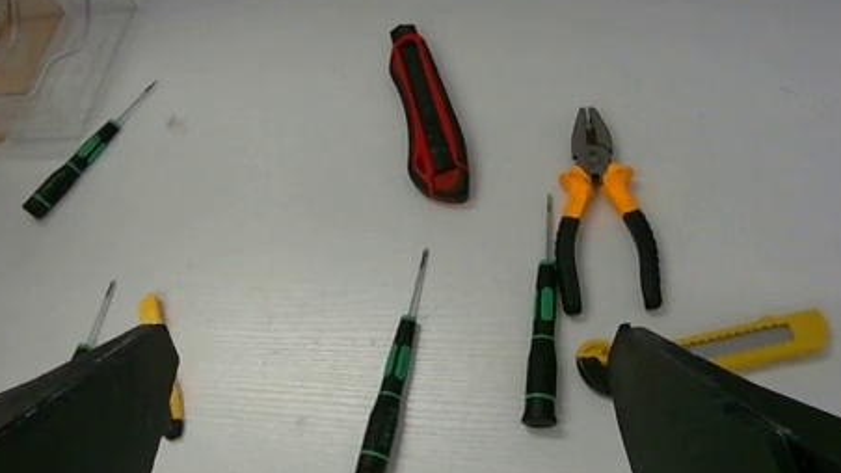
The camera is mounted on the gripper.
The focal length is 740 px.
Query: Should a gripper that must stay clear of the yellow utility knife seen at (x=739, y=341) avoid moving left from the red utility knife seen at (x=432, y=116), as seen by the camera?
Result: No.
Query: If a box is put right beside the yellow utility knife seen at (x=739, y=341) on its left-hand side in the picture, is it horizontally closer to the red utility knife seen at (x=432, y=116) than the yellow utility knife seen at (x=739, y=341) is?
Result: Yes.
